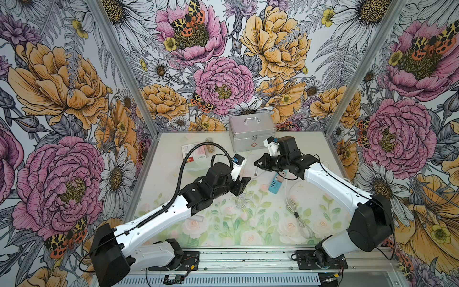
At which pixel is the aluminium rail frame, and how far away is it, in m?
(235, 268), 0.743 m
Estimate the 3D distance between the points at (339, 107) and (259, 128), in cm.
50.8
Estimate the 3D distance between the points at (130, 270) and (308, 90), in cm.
110.3
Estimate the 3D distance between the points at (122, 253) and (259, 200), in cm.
64.3
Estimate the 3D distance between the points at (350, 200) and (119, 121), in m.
0.995
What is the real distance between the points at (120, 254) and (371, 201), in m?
0.599
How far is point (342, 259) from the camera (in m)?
0.762
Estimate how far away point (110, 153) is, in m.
0.826
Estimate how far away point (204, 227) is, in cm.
84.8
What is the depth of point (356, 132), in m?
0.998
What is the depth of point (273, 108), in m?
1.132
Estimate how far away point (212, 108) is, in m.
1.132
